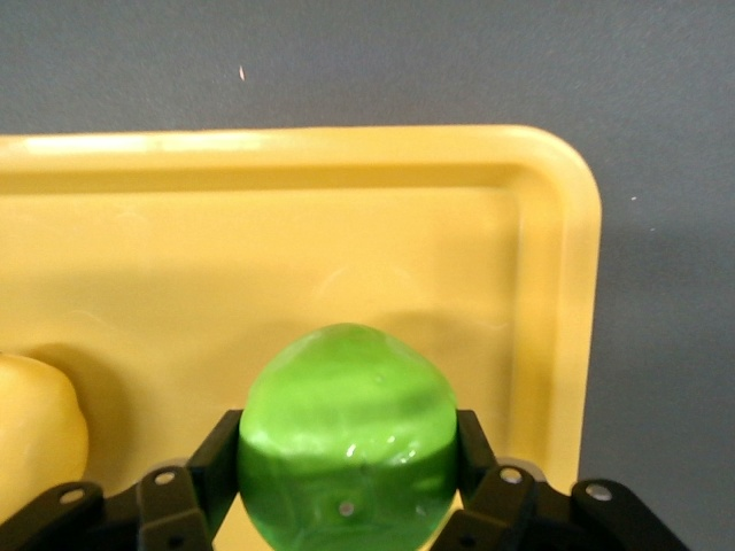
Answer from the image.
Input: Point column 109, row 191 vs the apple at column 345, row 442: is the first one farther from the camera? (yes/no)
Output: Yes
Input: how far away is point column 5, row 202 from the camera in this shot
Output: Looks like 20.6cm.
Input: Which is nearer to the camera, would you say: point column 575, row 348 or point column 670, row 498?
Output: It looks like point column 575, row 348 is nearer.
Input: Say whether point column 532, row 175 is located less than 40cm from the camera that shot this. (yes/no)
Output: Yes
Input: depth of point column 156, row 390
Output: Depth: 22.4cm.
